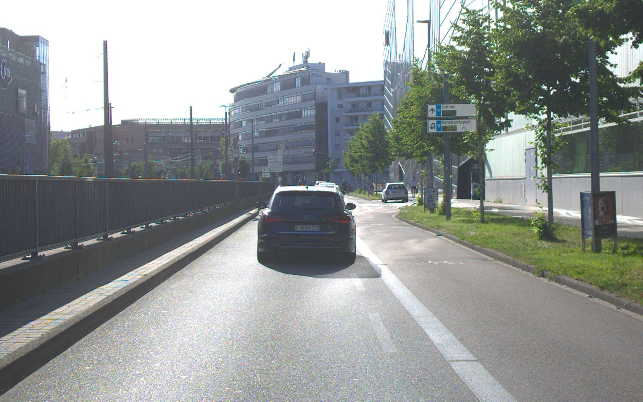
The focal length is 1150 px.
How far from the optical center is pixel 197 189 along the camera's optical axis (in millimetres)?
31651

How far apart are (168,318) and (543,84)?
51.9 ft

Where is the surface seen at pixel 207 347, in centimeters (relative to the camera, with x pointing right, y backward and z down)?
(-104, -1059, 138)

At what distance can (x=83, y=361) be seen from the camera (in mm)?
9717

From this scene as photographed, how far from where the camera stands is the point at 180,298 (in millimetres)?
15023

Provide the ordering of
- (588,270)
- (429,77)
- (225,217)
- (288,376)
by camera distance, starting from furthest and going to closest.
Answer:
(429,77) > (225,217) > (588,270) > (288,376)

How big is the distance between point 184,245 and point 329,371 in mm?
15502

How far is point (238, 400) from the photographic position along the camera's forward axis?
8.12 m

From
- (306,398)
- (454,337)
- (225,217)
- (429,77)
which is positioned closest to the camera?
(306,398)

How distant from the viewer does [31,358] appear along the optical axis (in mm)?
8974

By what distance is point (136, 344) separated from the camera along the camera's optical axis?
1072cm

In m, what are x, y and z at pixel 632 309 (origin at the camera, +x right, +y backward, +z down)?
(3.75, -13.73, 1.33)

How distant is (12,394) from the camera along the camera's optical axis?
8.21m

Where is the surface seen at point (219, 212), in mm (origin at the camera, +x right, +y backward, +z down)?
(-3184, -36611, 481)

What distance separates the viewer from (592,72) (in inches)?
1029

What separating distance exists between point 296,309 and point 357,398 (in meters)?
5.63

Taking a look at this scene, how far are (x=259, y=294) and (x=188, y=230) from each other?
40.6 feet

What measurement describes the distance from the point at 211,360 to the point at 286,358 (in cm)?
64

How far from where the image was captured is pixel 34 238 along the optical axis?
44.5 feet

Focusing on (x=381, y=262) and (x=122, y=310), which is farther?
(x=381, y=262)

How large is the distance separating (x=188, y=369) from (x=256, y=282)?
319 inches

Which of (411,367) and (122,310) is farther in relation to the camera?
(122,310)

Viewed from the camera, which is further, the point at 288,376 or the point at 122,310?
the point at 122,310
